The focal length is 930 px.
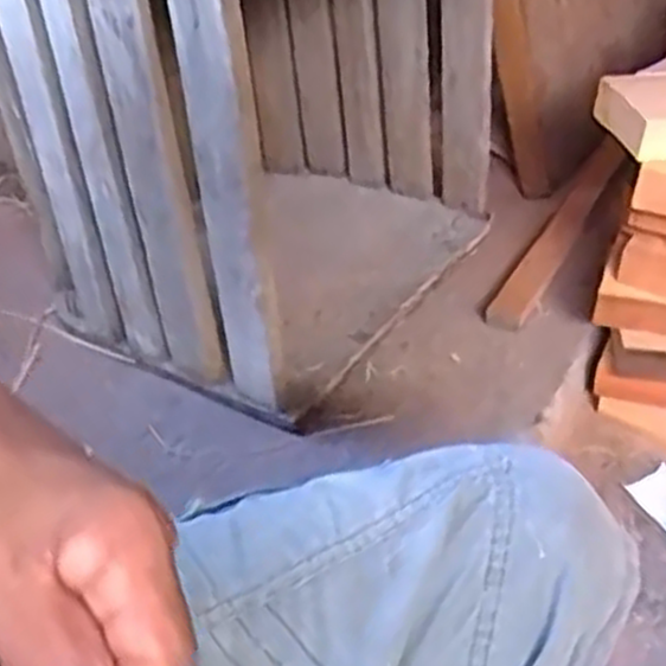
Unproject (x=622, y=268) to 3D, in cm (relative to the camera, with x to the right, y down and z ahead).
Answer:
(30.5, -6.8, 95.5)

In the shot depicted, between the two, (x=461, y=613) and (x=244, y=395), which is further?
(x=244, y=395)

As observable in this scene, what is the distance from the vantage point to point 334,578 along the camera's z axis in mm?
415

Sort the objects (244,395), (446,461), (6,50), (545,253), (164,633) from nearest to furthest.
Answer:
(164,633) → (446,461) → (6,50) → (244,395) → (545,253)

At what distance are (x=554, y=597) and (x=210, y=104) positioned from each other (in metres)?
0.488

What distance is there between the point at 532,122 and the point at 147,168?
603 mm

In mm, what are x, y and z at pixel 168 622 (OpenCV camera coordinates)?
(-48, 85, 280)

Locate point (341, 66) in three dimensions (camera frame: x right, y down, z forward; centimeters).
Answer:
(1.2, -34.0, 117.5)

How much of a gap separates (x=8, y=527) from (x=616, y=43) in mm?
1486

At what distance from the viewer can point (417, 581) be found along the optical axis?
415 millimetres

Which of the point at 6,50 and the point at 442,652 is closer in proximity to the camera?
the point at 442,652

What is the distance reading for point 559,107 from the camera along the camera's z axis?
1.259 m

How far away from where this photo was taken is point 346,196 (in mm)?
1261

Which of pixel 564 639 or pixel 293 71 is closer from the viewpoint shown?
pixel 564 639

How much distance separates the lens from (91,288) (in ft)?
3.274

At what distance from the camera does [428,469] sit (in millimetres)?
449

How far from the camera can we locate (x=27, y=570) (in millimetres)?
275

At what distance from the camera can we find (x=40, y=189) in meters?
0.974

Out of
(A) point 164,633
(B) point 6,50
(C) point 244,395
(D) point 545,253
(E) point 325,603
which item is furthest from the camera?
(D) point 545,253

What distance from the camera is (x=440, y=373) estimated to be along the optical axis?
0.986m

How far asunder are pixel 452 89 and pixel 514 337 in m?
0.313

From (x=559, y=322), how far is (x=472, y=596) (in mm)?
653

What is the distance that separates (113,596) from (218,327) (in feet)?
2.153
